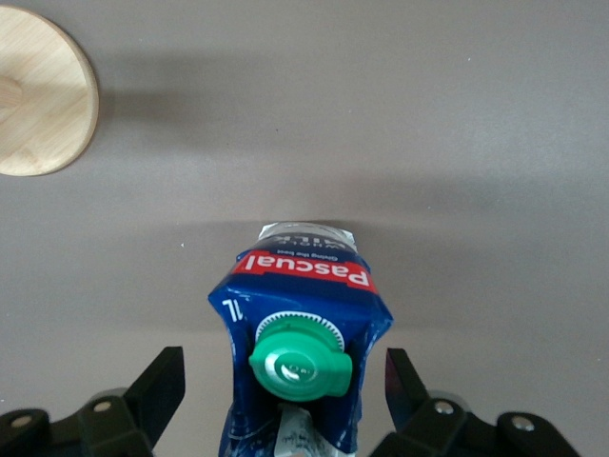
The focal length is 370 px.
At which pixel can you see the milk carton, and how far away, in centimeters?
(303, 334), 12.4 centimeters

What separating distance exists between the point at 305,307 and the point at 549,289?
0.957 ft

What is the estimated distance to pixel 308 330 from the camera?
12.5 cm

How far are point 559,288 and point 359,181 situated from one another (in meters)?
0.20

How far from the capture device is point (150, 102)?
0.957 feet

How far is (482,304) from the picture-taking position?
32.6 cm

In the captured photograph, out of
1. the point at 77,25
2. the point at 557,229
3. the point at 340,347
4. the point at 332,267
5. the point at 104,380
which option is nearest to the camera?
the point at 340,347

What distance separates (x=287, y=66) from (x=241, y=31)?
44 millimetres

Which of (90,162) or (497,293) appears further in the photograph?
(497,293)

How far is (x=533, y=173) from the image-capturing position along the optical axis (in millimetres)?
306

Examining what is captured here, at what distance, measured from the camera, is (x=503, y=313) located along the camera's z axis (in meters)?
0.33

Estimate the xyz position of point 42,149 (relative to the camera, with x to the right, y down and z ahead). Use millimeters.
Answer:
(-209, -65, 288)

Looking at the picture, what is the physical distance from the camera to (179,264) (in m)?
0.32

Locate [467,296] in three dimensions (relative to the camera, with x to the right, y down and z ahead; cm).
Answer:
(14.1, 5.6, 32.4)

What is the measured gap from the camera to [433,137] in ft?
0.98

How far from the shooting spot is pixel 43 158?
0.948ft

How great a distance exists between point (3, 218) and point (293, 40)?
0.28 m

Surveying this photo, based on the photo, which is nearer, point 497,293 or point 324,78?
point 324,78
